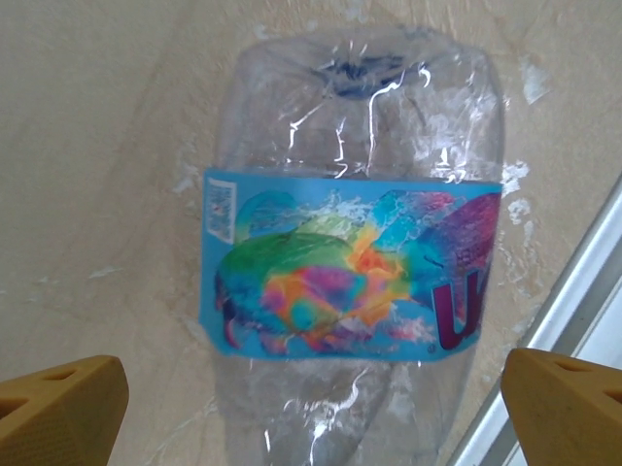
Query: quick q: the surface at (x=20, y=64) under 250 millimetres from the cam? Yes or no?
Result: Yes.
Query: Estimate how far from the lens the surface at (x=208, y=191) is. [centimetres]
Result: 7.7 centimetres.
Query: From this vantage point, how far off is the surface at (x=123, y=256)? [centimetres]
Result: 12.5 centimetres.
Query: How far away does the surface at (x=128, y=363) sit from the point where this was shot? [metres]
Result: 0.131 metres.
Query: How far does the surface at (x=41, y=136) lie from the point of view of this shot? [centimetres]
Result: 11.9 centimetres.
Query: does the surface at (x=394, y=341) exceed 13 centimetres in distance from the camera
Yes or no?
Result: No.
